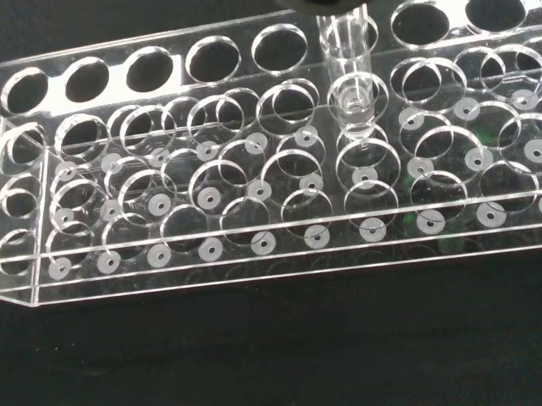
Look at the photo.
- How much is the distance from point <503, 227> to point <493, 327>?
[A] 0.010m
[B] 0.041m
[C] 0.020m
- [B] 0.041m
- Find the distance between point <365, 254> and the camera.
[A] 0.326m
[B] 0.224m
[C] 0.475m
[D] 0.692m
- [B] 0.224m
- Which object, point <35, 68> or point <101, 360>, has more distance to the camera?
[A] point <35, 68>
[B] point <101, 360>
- [B] point <101, 360>
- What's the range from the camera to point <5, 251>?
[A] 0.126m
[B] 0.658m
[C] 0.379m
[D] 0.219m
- [D] 0.219m
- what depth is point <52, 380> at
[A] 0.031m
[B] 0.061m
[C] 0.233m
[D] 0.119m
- [C] 0.233m
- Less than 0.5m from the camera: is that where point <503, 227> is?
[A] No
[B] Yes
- [B] Yes
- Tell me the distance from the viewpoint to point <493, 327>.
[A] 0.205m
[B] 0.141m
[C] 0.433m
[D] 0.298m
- [A] 0.205m
